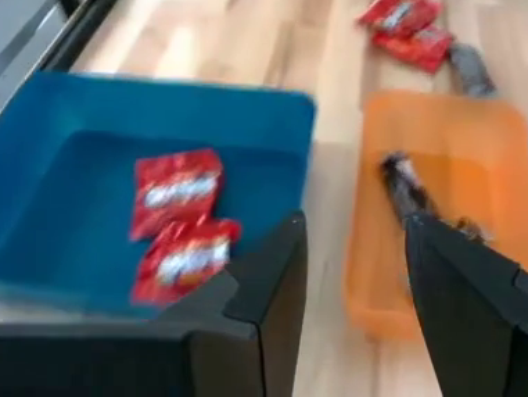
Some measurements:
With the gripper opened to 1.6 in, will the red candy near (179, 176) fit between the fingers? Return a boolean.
False
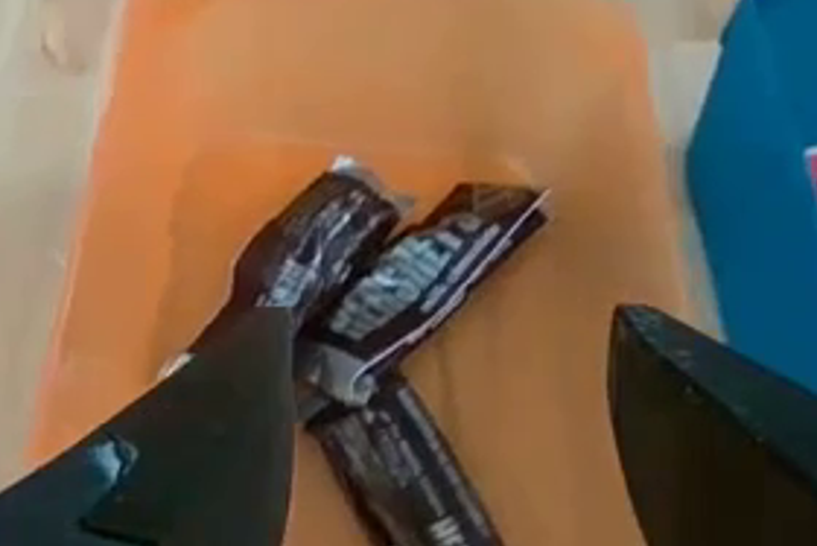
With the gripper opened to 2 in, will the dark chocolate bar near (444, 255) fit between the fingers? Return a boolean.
True
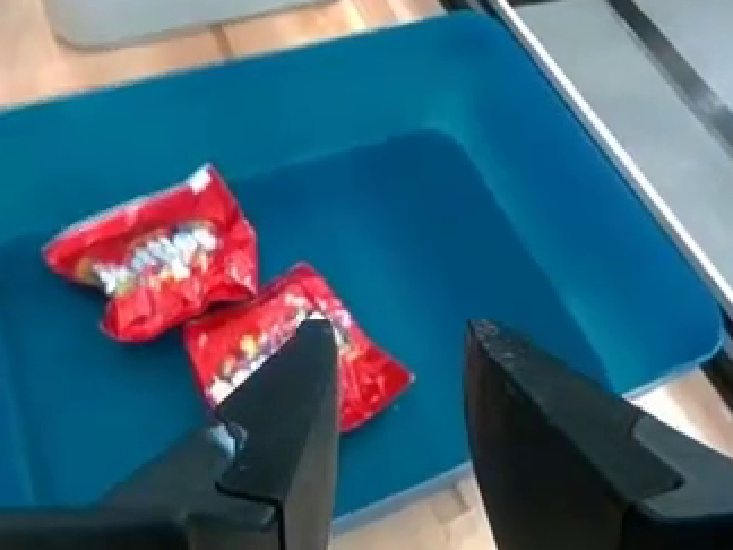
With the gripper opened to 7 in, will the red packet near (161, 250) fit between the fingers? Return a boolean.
True
